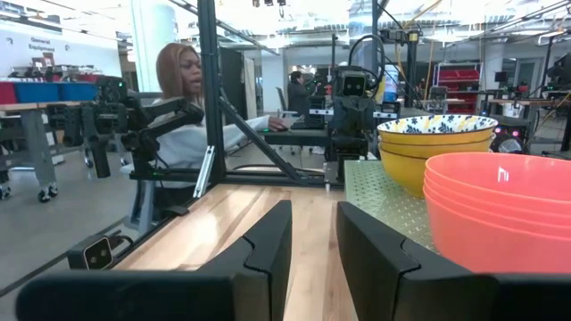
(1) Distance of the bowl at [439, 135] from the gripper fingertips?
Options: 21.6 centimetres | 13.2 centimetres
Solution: 21.6 centimetres
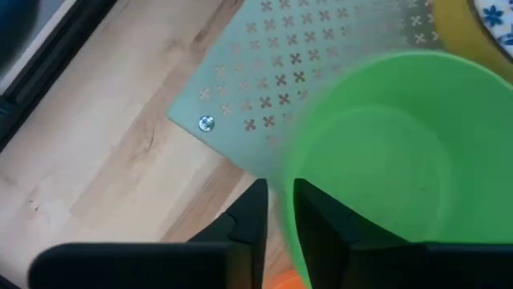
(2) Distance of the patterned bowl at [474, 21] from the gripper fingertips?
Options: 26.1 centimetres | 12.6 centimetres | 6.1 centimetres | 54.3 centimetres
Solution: 12.6 centimetres
